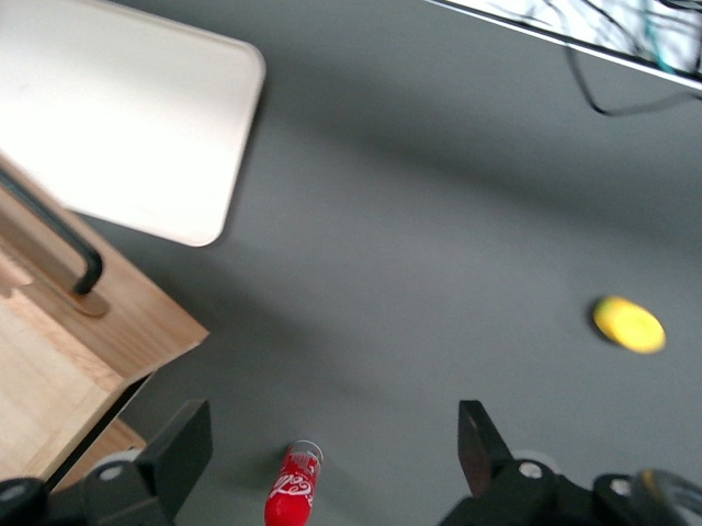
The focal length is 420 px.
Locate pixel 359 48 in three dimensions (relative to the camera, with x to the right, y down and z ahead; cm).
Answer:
(0.4, -27.3, 53.3)

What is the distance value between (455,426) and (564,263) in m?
0.263

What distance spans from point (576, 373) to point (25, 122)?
807 mm

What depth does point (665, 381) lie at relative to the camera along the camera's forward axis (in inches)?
22.00

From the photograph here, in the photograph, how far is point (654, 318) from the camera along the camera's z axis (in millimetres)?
514

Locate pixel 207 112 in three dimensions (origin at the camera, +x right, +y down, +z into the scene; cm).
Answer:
(-19.2, -19.7, 54.6)

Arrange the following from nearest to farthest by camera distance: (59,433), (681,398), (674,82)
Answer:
(59,433)
(674,82)
(681,398)

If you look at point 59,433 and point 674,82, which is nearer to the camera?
point 59,433

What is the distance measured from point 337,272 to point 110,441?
1.258 ft

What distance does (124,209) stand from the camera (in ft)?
1.846

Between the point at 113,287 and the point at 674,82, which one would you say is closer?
the point at 113,287

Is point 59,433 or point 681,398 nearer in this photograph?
point 59,433

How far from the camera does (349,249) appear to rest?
559mm

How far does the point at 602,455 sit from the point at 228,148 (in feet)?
2.138

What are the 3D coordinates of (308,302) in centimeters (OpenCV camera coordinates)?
(-6.3, 5.3, 56.8)

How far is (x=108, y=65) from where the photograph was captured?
1.787 feet

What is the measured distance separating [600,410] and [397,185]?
0.408m

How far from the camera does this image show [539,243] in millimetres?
548

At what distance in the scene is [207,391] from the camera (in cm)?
58.6

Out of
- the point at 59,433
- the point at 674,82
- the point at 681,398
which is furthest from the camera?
the point at 681,398

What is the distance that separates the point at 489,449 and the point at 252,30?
0.576m

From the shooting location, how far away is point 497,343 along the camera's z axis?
1.847 ft

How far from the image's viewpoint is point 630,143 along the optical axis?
20.91 inches
